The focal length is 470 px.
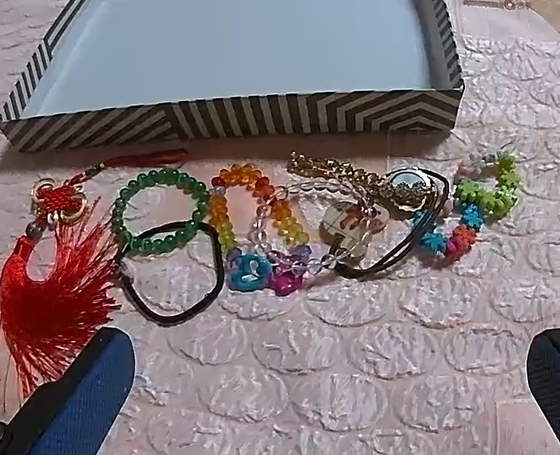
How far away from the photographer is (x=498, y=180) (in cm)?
25.7

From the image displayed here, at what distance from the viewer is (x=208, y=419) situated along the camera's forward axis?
21.4cm

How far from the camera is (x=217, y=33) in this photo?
0.363 m

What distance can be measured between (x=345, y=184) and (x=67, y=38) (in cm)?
30.2

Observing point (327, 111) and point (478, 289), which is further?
point (327, 111)

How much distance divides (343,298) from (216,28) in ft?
0.841

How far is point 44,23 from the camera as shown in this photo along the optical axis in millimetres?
437

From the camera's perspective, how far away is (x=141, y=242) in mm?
265

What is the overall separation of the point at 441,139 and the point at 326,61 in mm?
106

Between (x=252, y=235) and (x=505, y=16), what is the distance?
11.20 inches

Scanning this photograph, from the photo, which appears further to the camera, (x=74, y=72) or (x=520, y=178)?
(x=74, y=72)

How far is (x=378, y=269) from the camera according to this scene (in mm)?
238

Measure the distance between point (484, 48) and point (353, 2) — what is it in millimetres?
118

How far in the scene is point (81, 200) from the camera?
11.60 inches

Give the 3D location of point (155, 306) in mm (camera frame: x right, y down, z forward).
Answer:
(-69, 44, 251)

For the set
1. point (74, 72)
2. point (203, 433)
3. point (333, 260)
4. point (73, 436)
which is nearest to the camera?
point (73, 436)

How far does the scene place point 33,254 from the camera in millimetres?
279

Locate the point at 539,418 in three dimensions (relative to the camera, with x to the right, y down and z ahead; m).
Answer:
(0.121, 0.094, 0.186)

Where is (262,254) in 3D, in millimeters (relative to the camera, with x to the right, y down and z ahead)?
(-10, 15, 255)

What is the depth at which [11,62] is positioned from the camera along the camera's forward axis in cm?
40.9

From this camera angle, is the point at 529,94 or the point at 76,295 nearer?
the point at 76,295

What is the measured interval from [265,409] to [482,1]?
364 millimetres

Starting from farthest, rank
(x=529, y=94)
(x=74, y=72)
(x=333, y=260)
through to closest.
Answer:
(x=74, y=72) > (x=529, y=94) > (x=333, y=260)
